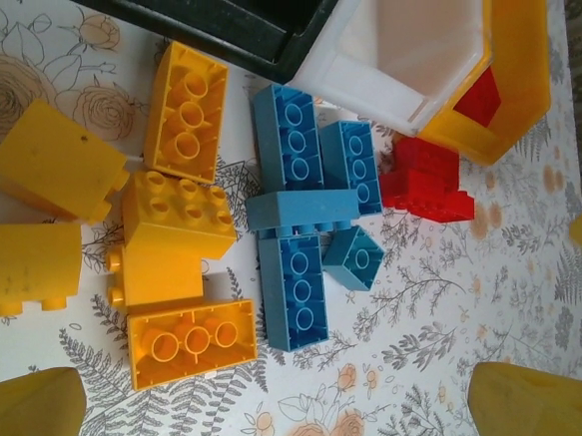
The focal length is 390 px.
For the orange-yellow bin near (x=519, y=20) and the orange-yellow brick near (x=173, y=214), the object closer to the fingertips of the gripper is the orange-yellow brick.
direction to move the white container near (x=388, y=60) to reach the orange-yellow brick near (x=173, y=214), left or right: left
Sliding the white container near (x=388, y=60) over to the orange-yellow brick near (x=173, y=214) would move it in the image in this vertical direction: down.
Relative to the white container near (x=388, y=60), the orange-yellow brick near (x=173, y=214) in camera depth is closer.
